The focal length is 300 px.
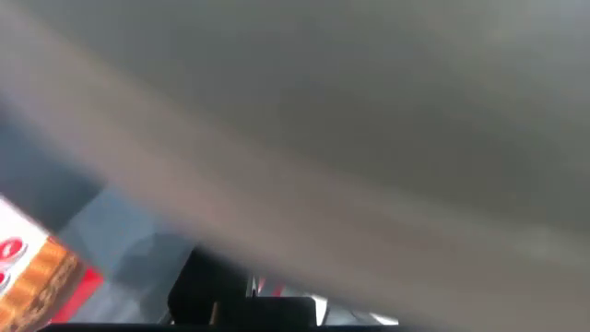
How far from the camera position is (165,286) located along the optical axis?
249mm

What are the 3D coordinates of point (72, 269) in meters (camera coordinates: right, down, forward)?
(-0.148, 0.067, 0.200)

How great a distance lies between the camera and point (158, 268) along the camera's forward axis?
255mm

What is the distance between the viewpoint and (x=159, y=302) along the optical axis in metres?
0.241

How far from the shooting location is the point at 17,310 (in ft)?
0.558

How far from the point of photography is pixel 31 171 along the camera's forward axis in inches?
11.12

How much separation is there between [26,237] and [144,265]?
0.366 feet

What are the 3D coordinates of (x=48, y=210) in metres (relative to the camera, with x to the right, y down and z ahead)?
(-0.218, 0.037, 0.266)

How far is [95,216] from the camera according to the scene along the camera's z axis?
0.270 meters

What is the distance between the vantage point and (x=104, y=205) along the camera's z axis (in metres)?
0.278

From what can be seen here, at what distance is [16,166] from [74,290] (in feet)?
0.510

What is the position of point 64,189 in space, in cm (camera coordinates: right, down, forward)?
(-21.4, 1.9, 28.0)

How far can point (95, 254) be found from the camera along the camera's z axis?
253mm

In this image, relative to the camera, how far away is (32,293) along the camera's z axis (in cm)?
17.6
